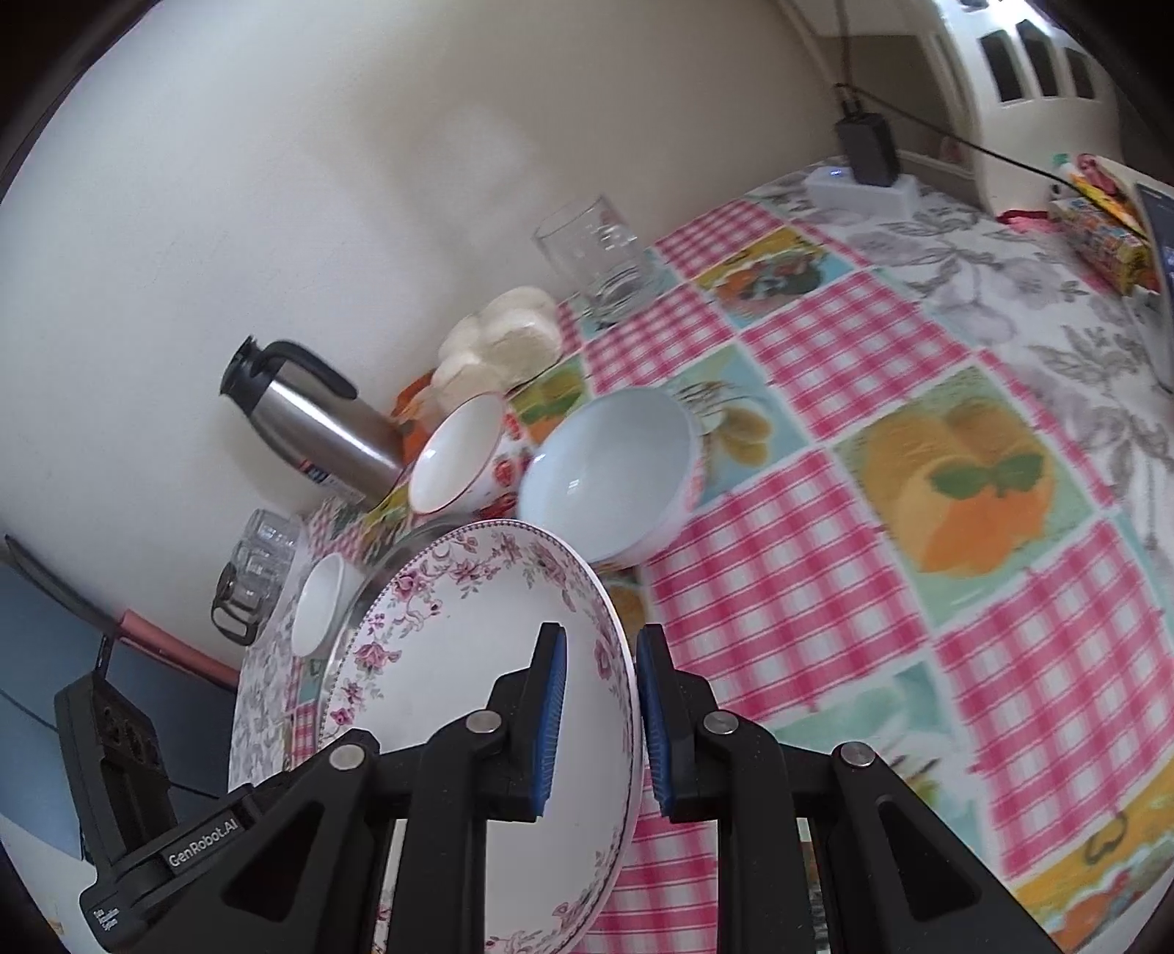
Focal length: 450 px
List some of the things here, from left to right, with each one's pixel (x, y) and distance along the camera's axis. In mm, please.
- small white cup: [332, 585]; 431 mm
- metal tray: [379, 576]; 337 mm
- clear drinking glass: [589, 244]; 350 mm
- white bowl: [620, 478]; 273 mm
- white power strip: [827, 187]; 303 mm

